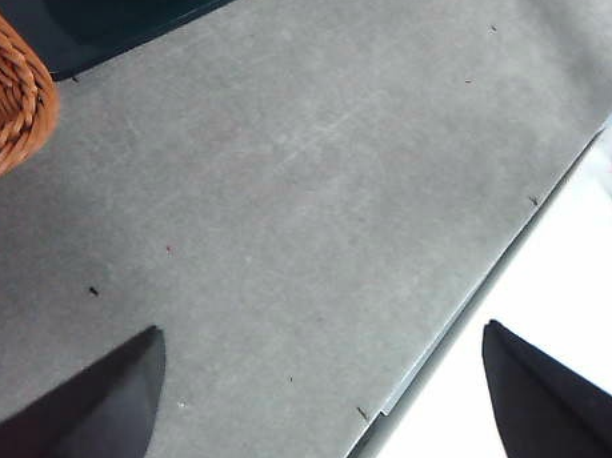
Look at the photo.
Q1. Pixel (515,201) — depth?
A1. Maybe 0.448 m.

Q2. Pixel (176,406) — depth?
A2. Maybe 0.307 m.

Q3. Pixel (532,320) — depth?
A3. Maybe 0.414 m.

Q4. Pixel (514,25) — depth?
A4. Maybe 0.521 m.

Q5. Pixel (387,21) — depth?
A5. Maybe 0.459 m.

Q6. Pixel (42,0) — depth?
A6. Maybe 0.348 m.

